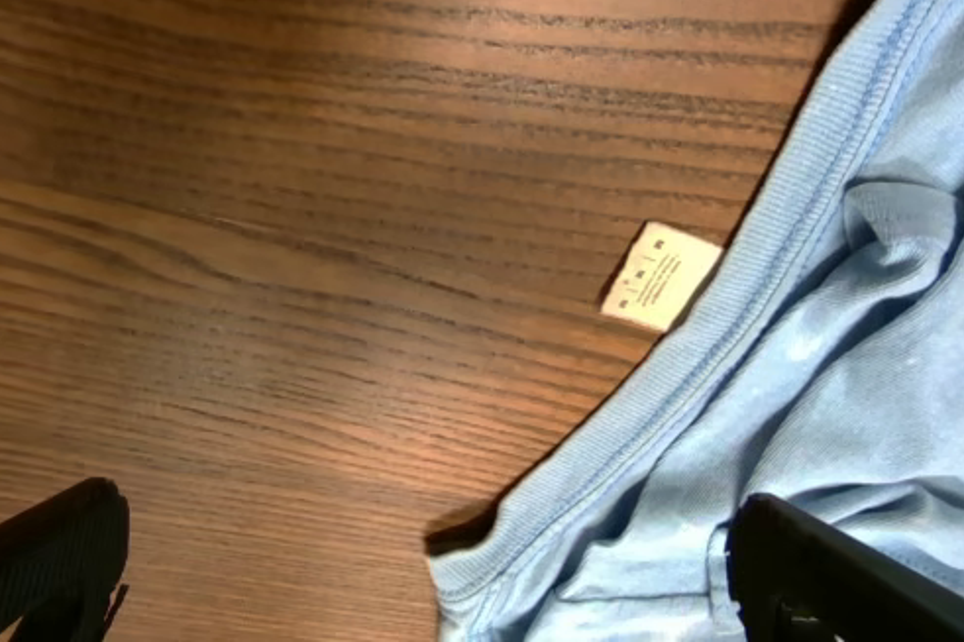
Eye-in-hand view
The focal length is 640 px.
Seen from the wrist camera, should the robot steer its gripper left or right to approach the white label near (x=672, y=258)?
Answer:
Right
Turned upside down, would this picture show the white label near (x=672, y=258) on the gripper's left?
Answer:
Yes
